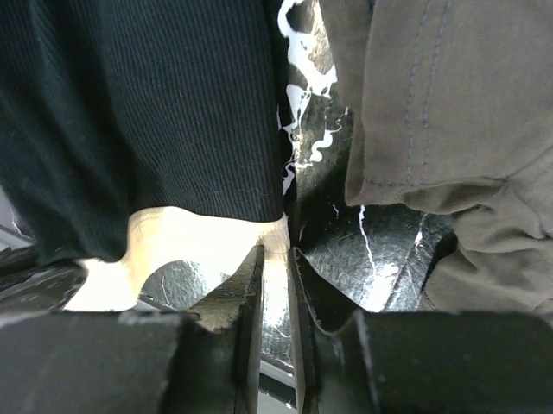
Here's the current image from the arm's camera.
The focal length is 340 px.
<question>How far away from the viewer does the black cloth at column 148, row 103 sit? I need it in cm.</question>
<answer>It's roughly 12.2 centimeters from the lens.</answer>
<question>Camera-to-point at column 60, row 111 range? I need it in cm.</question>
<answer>Close to 12.3 centimeters.</answer>
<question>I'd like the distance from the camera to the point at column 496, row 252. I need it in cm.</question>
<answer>Depth: 10.4 centimeters.</answer>
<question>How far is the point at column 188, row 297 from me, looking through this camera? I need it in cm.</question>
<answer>21.0 centimeters or so.</answer>
